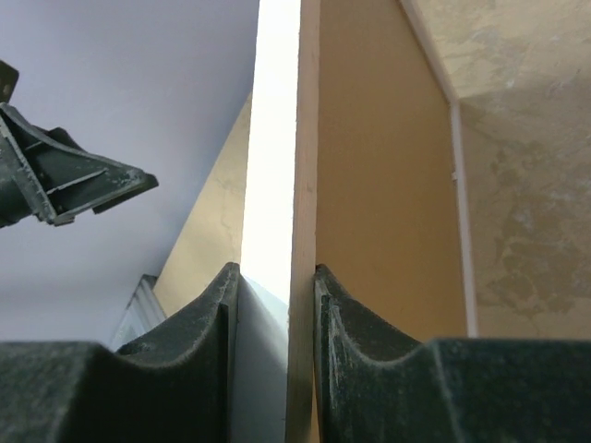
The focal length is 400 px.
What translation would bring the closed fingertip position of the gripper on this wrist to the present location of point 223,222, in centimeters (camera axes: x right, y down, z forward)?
(-12.3, -1.5, 56.6)

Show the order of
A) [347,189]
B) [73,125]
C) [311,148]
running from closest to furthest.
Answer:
[311,148] < [347,189] < [73,125]

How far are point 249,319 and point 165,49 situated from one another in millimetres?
675

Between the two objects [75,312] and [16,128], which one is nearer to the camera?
[16,128]

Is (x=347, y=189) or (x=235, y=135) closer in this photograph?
(x=347, y=189)

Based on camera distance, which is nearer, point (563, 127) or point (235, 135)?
point (563, 127)

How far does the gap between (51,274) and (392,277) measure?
75.1 centimetres

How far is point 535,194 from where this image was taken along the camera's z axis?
0.38 metres

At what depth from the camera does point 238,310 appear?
117 mm

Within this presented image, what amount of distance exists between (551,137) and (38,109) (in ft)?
2.26

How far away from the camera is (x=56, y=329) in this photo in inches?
31.98

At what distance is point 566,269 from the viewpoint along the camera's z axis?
0.35m

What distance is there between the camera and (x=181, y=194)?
81.7cm

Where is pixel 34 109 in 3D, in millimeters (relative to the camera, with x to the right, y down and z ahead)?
(-407, -175, 608)

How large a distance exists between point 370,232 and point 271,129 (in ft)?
0.28

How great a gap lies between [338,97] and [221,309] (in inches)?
4.75

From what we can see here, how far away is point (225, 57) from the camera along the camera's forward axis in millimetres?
734

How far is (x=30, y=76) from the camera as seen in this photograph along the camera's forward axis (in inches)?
22.99

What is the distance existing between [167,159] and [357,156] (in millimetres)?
641

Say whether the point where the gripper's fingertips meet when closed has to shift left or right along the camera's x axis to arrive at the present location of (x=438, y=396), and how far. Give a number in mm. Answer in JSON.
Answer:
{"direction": "right", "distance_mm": 20}

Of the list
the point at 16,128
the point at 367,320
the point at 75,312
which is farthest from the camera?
the point at 75,312

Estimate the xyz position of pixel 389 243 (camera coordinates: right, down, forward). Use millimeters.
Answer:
(50, 12, 218)

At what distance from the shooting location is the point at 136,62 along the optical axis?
2.154ft

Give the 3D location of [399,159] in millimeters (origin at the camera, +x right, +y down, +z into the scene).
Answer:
(65, -39, 256)

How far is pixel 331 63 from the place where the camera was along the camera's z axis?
7.08 inches

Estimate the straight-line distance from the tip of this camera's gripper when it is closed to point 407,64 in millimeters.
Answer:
230

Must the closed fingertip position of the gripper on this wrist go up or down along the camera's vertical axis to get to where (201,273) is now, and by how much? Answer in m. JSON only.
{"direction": "down", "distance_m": 0.077}
